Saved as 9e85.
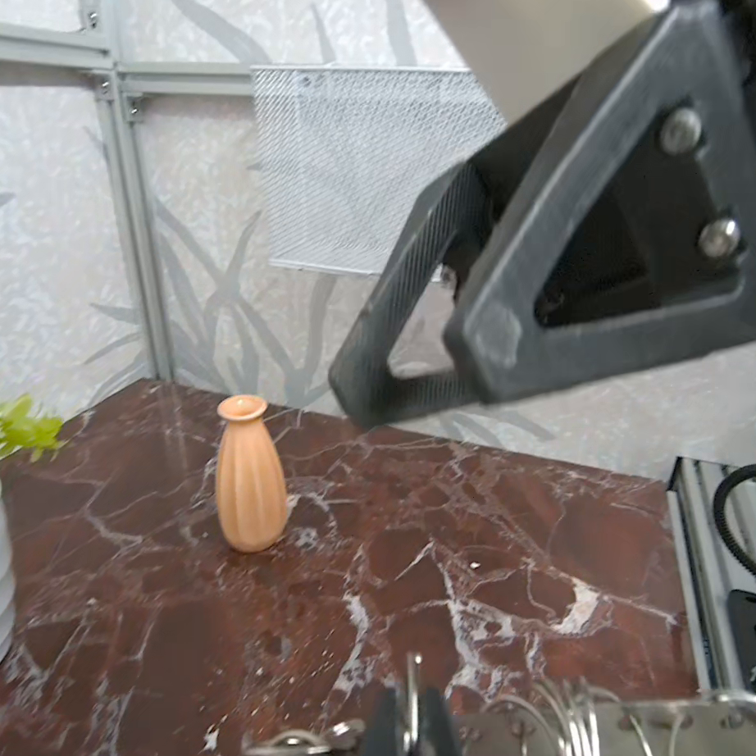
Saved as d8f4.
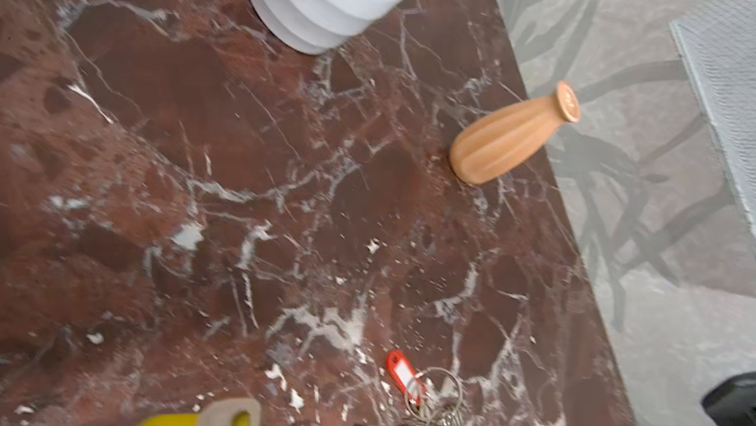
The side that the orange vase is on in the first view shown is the left.
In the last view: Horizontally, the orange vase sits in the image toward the right.
